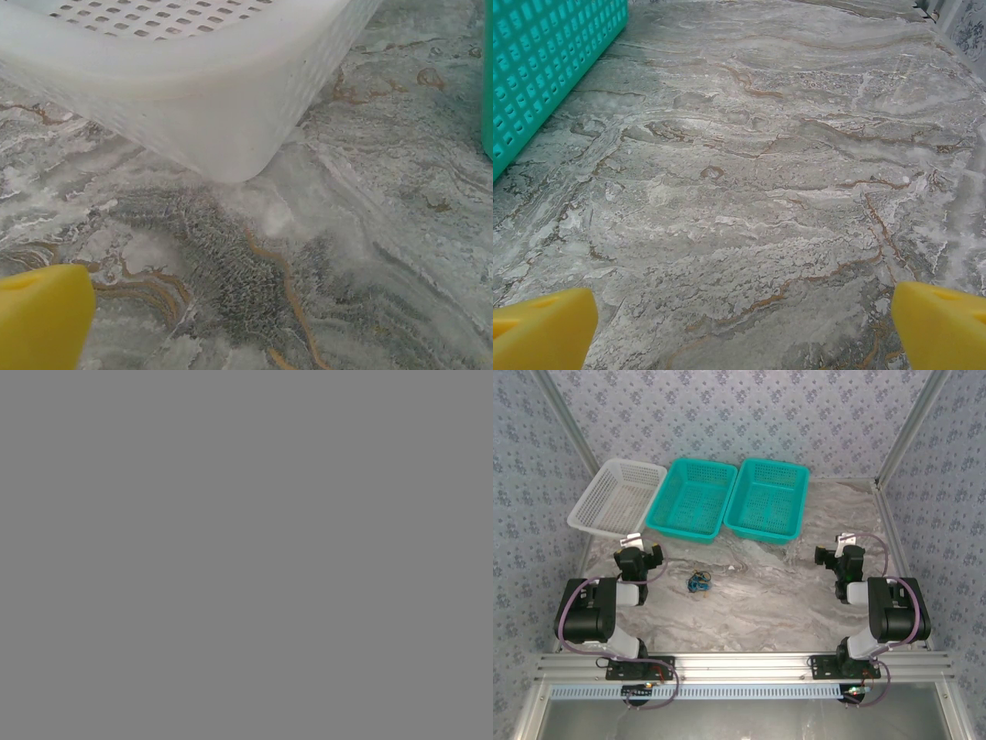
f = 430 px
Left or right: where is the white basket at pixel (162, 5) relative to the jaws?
Going by the photo, left.
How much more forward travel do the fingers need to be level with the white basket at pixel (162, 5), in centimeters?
20.1 centimeters forward.
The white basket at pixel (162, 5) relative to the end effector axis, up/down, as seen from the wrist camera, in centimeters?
Nudge it 2.5 centimeters up.
